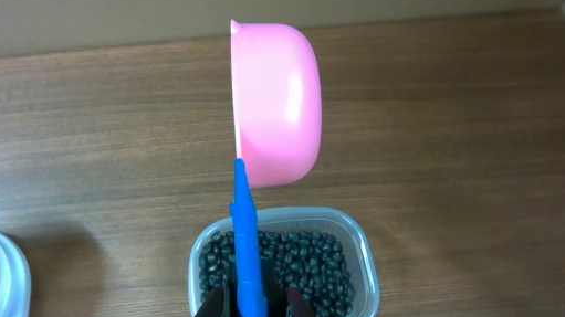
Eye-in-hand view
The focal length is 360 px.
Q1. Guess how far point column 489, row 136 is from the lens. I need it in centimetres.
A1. About 46.8 centimetres.

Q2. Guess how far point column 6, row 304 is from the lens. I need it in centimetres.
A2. About 31.0 centimetres.

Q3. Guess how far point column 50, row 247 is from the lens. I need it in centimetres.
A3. About 36.8 centimetres.

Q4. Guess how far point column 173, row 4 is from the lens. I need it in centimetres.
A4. About 46.1 centimetres.

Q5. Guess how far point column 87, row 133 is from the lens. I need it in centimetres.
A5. About 43.3 centimetres.

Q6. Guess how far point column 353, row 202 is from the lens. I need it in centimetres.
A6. About 41.6 centimetres.

